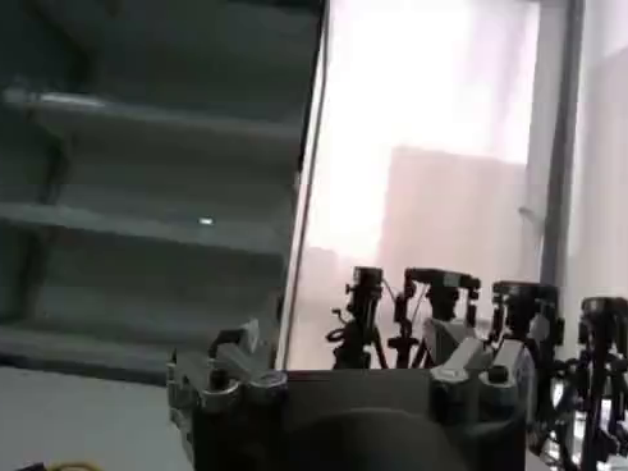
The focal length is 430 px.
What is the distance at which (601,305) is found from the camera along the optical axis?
4.197ft

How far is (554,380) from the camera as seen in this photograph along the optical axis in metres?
1.240

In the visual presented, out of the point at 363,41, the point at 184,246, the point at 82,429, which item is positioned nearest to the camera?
the point at 82,429

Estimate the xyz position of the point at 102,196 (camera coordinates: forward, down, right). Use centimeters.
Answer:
(161.0, -14.4, -78.1)

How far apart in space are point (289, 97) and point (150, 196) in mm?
644

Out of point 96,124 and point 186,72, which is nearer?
point 96,124

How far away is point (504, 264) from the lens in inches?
70.56

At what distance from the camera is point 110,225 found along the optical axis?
1215mm

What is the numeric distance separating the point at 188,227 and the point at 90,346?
0.442 meters

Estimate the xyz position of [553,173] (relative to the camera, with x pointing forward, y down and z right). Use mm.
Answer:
(1802, -271, 1047)

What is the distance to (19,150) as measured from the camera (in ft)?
4.653

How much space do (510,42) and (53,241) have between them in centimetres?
207.1

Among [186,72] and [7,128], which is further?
[186,72]

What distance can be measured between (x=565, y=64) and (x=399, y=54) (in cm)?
75.7

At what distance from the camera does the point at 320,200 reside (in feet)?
5.884

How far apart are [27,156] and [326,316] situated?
1.165 metres

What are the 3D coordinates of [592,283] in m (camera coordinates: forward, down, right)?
(1.765, 0.208, 1.210)

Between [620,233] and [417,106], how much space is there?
3.452 ft

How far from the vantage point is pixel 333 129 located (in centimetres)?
183.8

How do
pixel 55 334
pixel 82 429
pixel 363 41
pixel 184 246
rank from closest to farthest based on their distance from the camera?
1. pixel 82 429
2. pixel 55 334
3. pixel 184 246
4. pixel 363 41

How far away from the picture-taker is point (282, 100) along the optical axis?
1.654 metres

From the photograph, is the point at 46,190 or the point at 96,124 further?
the point at 46,190

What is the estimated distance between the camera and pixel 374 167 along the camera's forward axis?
182.3 cm
